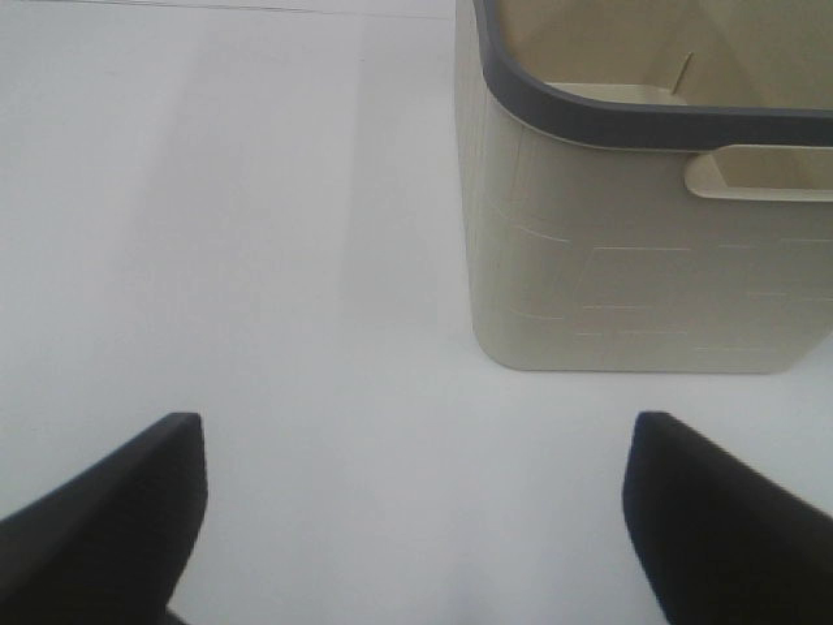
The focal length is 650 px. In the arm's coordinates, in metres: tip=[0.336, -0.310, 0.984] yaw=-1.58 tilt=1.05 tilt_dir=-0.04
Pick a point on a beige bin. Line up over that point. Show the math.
Beige bin: pixel (625, 274)
Going straight down, the gripper lands: below the image
Offset right in the image ≈ 0.118 m
Offset up in the image ≈ 0.161 m
Image right, in the arm's axes = (cos(yaw), sin(yaw)) = (cos(-1.58), sin(-1.58)) = (-0.009, -1.000)
Image up, in the arm's axes = (-sin(yaw), cos(yaw)) = (1.000, -0.009)
Move = offset right * image right + offset up * image up = 0.118 * (-0.009, -1.000) + 0.161 * (1.000, -0.009) = (0.160, -0.119) m
Target = tip + move = (0.336, -0.310) + (0.160, -0.119) = (0.496, -0.429) m
Length of the move = sqrt(0.160^2 + (-0.119)^2) = 0.199 m
Lined up to begin with (within 0.02 m)? 0.199 >= 0.02, so no
